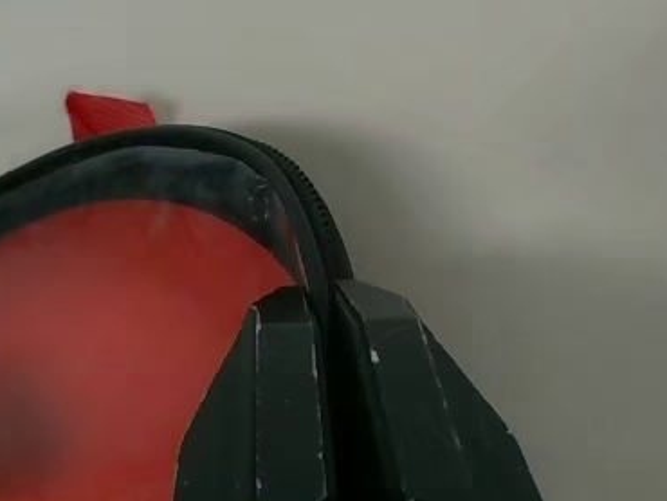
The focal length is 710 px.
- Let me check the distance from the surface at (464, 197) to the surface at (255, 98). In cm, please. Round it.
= 6
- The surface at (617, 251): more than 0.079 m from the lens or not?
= yep
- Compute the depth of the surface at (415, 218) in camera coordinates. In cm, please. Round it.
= 13
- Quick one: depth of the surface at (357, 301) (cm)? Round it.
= 8
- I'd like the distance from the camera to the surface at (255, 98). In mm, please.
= 156
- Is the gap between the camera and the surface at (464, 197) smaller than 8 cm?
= nope
